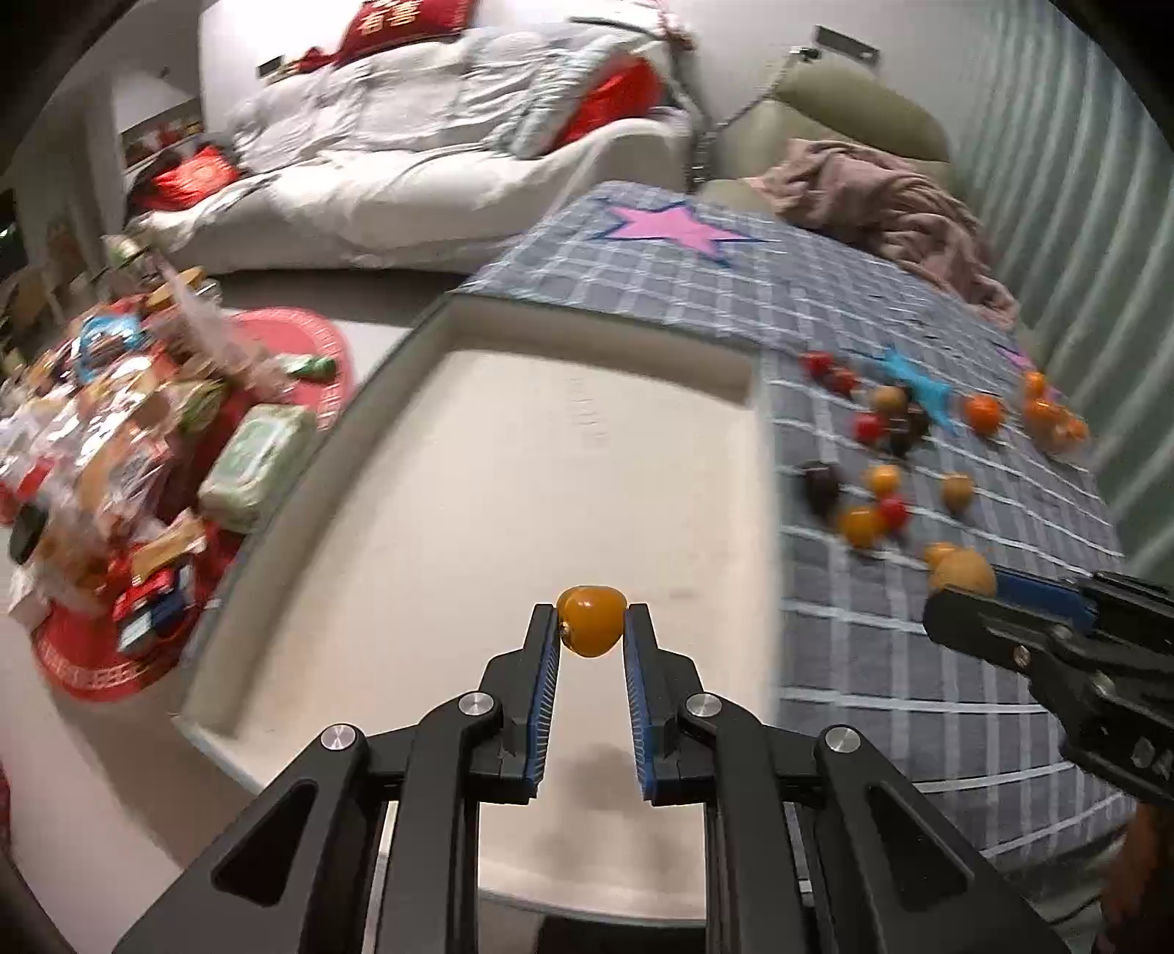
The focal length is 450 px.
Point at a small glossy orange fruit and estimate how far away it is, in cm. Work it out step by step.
Pixel: (591, 621)
Edge pixels: (591, 585), (591, 657)
Size in the image = 657 - 585 = 72 px
Real size: about 2.0 cm
Depth = focal length * real size / size in the image = 450 * 2.0 / 72 = 12.5 cm
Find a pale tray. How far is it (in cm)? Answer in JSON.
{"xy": [599, 335], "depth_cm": 27.4}
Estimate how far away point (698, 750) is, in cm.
7.3
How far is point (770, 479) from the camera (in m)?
0.193
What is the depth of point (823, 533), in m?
0.220
